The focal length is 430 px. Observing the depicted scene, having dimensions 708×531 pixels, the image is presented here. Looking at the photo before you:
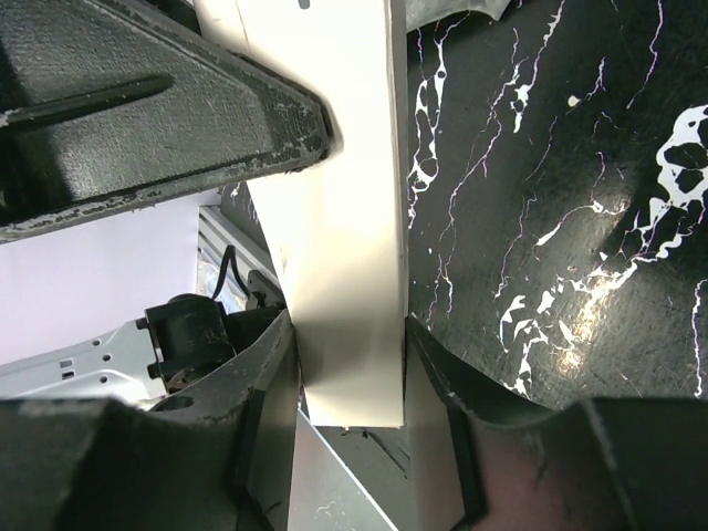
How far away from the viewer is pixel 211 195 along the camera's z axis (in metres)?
0.673

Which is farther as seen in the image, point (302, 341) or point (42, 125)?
point (302, 341)

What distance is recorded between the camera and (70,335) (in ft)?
2.137

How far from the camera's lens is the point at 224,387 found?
8.4 centimetres

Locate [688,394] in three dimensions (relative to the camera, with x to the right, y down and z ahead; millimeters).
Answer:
(154, 58, 200)

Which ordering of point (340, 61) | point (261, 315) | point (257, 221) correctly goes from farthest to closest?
point (257, 221) → point (261, 315) → point (340, 61)

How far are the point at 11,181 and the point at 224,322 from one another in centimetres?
34.6

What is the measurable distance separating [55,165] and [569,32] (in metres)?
0.242

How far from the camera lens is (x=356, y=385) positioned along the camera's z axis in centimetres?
13.4

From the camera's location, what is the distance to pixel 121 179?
3.82 inches

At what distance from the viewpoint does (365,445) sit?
399 mm

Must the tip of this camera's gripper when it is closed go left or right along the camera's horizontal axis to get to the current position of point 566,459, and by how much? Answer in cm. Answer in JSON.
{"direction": "right", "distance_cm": 2.1}

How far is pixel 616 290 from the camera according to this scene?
0.722ft

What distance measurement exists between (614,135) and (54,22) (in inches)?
8.97

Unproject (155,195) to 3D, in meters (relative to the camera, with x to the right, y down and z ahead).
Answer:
(-0.046, -0.017, 0.097)

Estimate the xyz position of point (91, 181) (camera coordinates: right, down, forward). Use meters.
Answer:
(-0.061, -0.020, 0.097)

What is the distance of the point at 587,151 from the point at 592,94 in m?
0.028

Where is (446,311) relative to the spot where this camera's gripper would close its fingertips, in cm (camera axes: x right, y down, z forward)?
(6.5, 1.0, 16.3)

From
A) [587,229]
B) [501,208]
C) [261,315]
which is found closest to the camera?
[587,229]

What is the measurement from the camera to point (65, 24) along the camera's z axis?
0.288 feet

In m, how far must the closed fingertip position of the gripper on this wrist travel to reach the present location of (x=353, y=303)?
0.032

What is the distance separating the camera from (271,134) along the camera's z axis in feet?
0.305

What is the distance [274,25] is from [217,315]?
0.362 m

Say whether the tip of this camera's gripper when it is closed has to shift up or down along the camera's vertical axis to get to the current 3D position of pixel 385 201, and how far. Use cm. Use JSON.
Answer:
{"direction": "up", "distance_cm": 3.5}

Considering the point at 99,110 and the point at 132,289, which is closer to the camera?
the point at 99,110

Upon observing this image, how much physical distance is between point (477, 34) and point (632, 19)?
0.296ft
